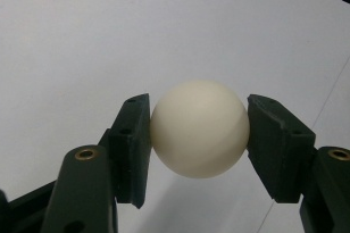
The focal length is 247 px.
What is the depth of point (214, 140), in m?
0.09
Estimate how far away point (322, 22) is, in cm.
28.2
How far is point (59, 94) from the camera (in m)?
0.19
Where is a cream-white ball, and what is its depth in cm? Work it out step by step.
Pixel: (199, 130)
Edge pixels: (151, 128), (249, 128)
Size in the image = 249 − 151 = 98 px
True size ≈ 4.0 cm
Depth = focal length × true size / size in the image = 247 × 4.0 / 98 = 10.1 cm
